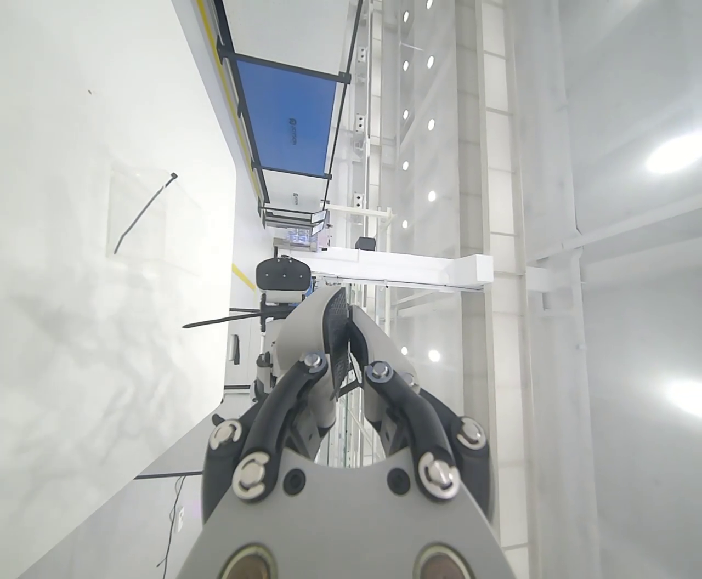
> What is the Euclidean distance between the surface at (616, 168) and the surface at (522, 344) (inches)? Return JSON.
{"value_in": 73}
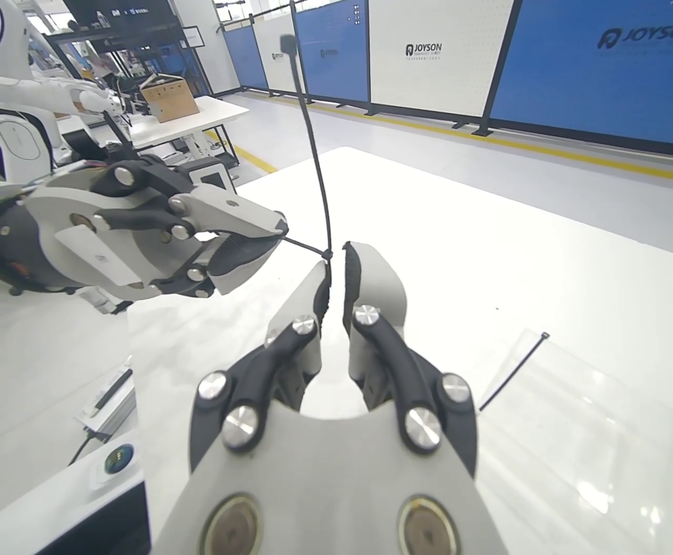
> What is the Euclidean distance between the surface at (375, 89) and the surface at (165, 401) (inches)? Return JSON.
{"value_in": 129}
